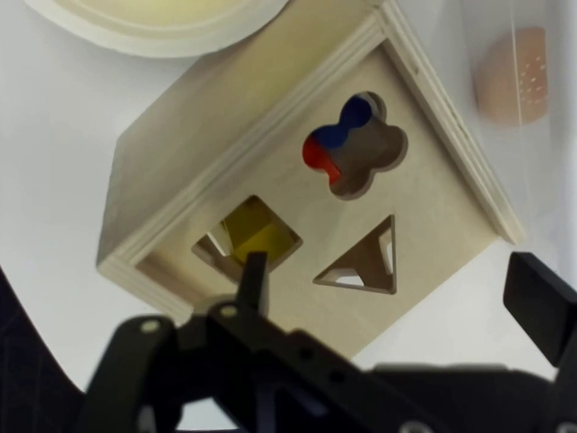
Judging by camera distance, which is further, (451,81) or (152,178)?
(451,81)

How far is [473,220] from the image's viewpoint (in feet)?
0.65

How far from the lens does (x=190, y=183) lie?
0.15 m

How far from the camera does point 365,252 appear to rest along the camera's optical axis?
208 millimetres

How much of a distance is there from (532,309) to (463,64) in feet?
0.71

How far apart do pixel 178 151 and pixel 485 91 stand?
0.775ft

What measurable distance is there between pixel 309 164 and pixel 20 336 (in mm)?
1237

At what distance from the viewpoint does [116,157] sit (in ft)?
0.77

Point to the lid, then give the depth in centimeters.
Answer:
[330,219], 17.5 centimeters

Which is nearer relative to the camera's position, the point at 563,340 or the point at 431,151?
the point at 563,340

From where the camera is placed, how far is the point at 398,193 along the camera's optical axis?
17.8cm

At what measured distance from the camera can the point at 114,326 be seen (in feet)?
1.09

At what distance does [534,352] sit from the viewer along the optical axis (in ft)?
1.68

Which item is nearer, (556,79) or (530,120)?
(556,79)

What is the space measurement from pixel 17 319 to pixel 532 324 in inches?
49.33

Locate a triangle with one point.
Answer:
(367, 258)

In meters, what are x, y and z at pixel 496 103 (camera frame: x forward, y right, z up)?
(0.309, 0.148, 0.081)

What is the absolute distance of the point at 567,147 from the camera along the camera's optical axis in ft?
0.79

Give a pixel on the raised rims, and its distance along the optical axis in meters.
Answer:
(445, 119), 0.162 meters

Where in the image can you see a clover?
(360, 147)

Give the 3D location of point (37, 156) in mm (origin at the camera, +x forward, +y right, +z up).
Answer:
(261, -145, 35)
